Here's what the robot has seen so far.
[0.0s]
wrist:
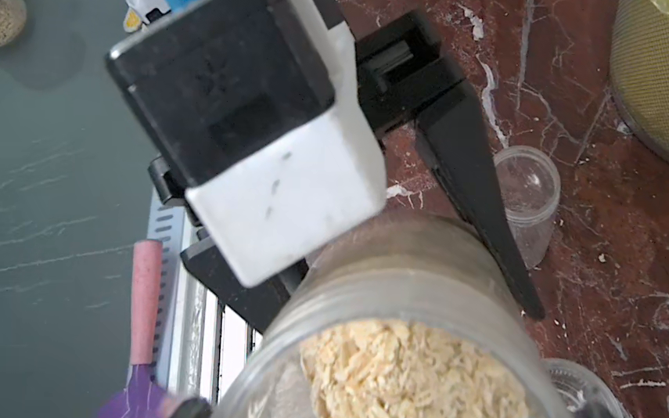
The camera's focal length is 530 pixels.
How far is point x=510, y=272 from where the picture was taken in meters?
0.171 m
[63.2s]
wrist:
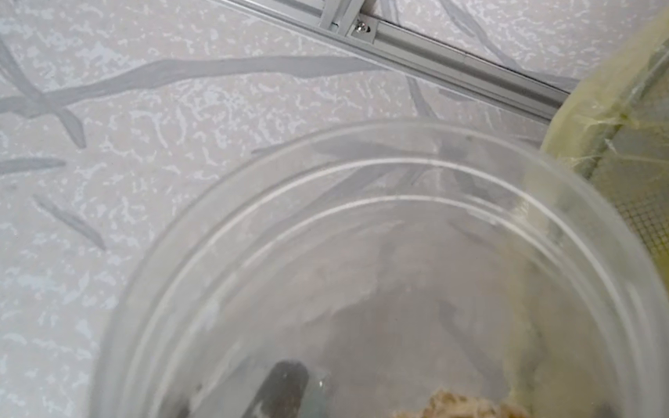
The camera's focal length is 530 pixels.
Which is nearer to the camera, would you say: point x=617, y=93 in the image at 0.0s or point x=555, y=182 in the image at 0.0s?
Point x=555, y=182 in the image at 0.0s
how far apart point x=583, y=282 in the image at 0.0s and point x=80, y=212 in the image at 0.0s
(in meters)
0.510 m
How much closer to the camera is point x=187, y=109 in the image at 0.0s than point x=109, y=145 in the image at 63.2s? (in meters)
0.420 m
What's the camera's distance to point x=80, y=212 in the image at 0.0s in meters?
0.605 m
